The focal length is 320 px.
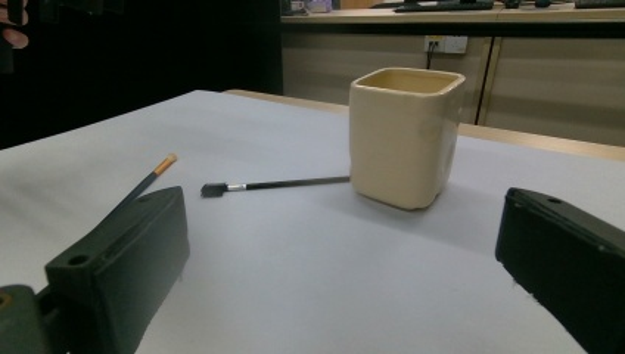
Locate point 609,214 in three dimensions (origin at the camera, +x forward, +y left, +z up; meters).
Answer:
(0.276, -0.258, -0.033)

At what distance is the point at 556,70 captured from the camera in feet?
3.980

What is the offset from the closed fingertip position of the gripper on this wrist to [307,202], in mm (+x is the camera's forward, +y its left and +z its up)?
(207, 14, -20)

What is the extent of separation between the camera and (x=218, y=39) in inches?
48.40

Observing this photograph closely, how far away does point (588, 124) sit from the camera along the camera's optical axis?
122.9cm

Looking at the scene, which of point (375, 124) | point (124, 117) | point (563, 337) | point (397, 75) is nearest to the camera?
point (563, 337)

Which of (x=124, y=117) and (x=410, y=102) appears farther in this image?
(x=124, y=117)

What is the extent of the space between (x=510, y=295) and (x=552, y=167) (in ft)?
0.693

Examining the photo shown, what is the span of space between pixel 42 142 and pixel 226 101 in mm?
308

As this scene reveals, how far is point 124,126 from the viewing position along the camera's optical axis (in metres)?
0.545

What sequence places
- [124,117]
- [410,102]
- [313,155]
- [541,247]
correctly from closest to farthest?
[541,247]
[410,102]
[313,155]
[124,117]

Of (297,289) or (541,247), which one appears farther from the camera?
(297,289)

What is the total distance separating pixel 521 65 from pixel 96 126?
4.762ft

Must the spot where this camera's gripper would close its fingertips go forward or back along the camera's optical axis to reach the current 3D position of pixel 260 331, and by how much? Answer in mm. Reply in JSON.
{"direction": "forward", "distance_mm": 88}

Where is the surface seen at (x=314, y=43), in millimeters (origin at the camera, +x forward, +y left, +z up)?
(1685, -14, 699)

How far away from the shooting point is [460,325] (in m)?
0.194

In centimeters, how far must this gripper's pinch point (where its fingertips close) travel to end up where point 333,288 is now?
13.4

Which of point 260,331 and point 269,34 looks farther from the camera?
point 269,34

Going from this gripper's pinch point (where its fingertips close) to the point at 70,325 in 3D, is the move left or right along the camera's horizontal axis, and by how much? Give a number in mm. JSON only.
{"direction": "left", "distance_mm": 50}

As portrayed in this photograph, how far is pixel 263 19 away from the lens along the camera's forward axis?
135.2 cm

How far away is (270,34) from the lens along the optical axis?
55.11 inches

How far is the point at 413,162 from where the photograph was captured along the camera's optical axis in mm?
263

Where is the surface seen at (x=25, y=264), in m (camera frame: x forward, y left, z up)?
(0.264, 0.238, -0.074)

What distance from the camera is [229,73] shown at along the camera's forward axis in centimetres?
129.9

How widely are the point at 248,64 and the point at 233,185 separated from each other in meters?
1.147

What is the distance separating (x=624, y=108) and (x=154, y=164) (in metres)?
1.543

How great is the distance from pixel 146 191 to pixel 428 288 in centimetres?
30.3
